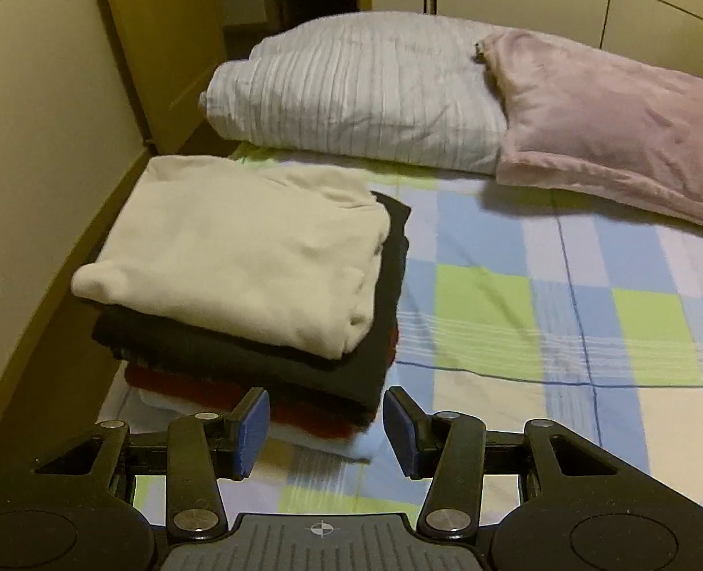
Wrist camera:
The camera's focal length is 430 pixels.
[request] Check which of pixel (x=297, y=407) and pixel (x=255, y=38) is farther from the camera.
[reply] Pixel (x=255, y=38).
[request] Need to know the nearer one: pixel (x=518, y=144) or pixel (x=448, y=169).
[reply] Pixel (x=518, y=144).
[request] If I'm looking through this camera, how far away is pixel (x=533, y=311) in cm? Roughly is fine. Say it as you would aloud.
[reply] Fifty-six centimetres.
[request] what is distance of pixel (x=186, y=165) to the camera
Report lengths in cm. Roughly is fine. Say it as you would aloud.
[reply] Forty-one centimetres.
